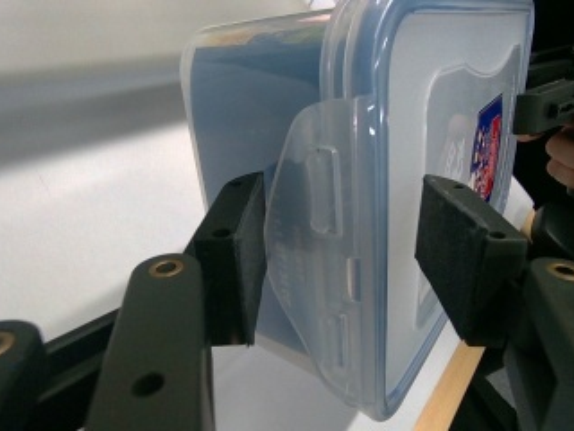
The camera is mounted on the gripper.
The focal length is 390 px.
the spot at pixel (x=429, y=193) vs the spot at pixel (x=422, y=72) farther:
spot at pixel (x=422, y=72)
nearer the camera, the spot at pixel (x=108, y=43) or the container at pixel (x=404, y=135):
container at pixel (x=404, y=135)
